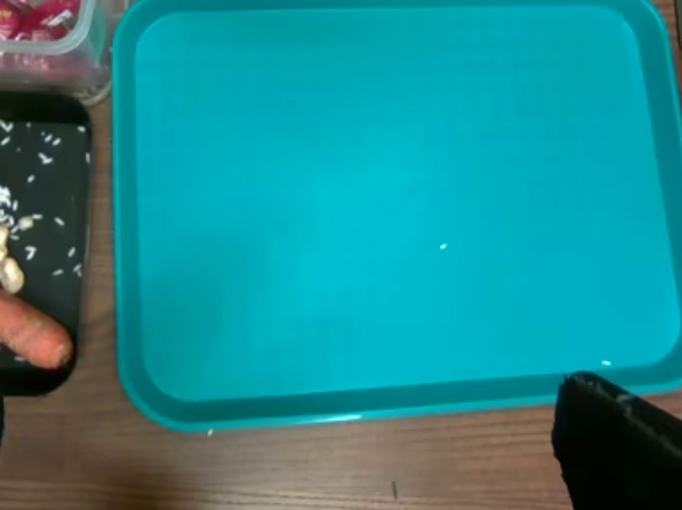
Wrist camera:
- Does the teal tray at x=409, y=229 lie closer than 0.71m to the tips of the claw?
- Yes
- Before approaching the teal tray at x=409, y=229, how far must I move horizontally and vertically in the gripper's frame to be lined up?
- 0.090m right, 0.134m down
